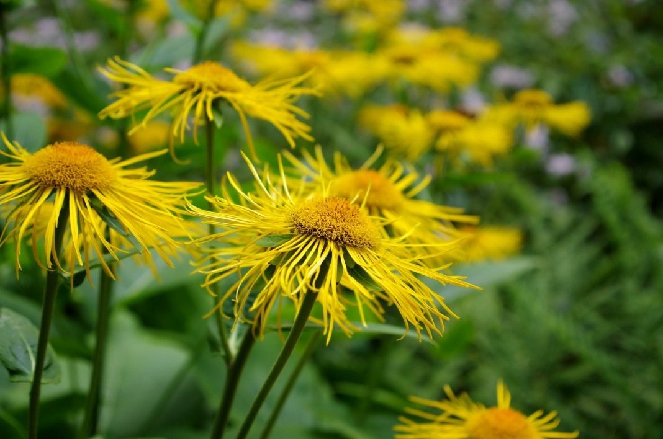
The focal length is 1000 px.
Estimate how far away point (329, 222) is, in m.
0.31
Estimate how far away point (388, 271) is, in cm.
31.0
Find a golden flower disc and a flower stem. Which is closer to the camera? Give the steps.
Golden flower disc: pixel (70, 167), depth: about 32.2 cm
Flower stem: pixel (213, 230), depth: about 35.8 cm
Depths: 32.2 < 35.8
Closer: golden flower disc
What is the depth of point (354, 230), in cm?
31.4
